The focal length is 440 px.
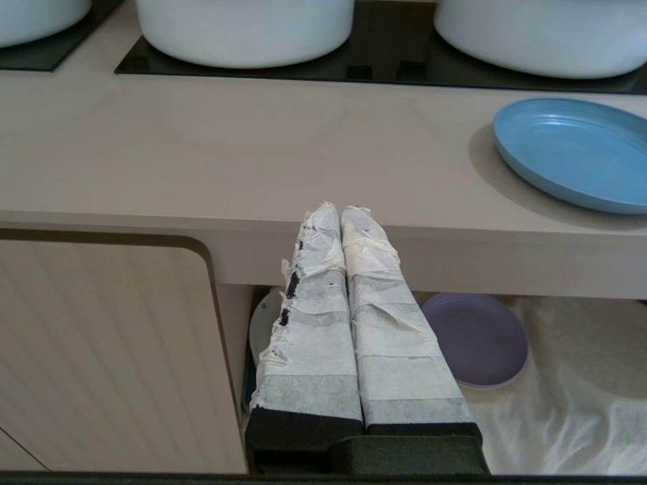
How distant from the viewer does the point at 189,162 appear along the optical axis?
417mm

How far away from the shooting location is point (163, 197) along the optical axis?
15.00 inches

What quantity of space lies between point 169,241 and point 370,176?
7.64 inches

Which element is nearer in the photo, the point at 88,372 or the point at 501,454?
the point at 88,372

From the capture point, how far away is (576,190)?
1.256 feet

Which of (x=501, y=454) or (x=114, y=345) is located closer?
(x=114, y=345)

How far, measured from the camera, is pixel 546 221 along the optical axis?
1.285ft

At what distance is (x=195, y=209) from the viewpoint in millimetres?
373

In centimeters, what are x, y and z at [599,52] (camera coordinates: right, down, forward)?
(34.3, -23.7, 56.0)

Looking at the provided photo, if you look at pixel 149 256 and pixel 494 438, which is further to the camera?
pixel 494 438

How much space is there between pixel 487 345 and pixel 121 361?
59.0 centimetres

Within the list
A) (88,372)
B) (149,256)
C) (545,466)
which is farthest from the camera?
(545,466)

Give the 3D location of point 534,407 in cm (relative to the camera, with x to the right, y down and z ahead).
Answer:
(33.9, 26.8, 71.5)

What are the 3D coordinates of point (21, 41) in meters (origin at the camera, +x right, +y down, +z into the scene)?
(-0.414, -0.276, 0.578)

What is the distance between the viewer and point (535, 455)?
2.271 feet

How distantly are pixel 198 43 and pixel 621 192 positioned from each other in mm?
484

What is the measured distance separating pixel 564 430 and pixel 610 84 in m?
0.521

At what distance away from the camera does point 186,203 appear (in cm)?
37.6

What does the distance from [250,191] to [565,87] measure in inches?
17.85

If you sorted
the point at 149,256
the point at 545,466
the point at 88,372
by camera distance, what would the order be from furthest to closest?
the point at 545,466
the point at 88,372
the point at 149,256

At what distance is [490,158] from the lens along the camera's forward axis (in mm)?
455

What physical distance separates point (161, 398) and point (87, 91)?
0.391 meters

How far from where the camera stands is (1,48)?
57.0cm
